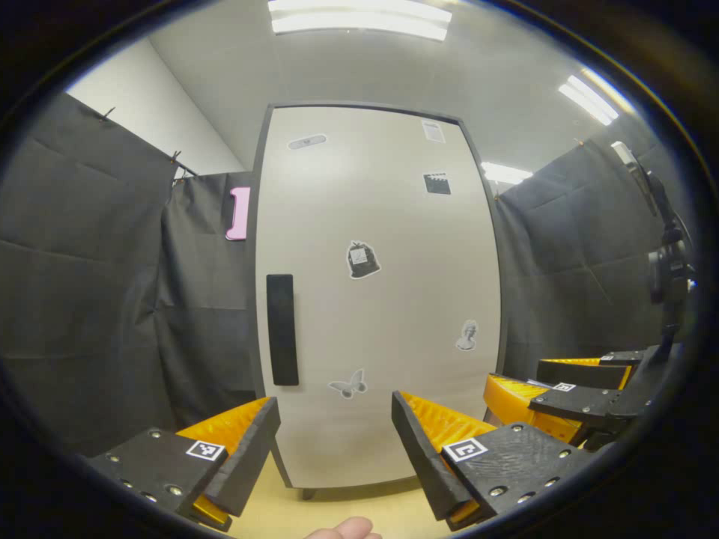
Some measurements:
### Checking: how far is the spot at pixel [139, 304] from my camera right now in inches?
21.2

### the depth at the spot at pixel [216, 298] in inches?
27.2

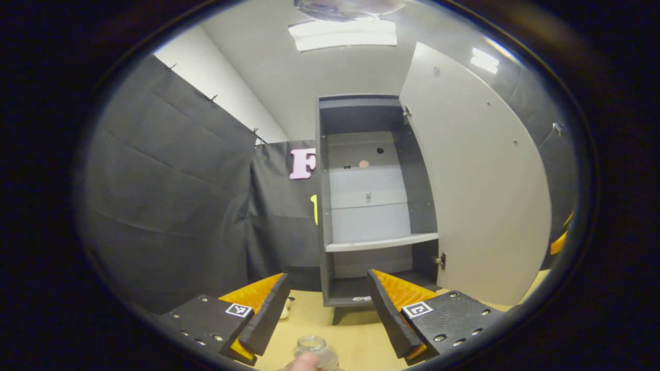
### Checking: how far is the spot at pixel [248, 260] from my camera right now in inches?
27.3

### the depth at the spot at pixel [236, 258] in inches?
26.2

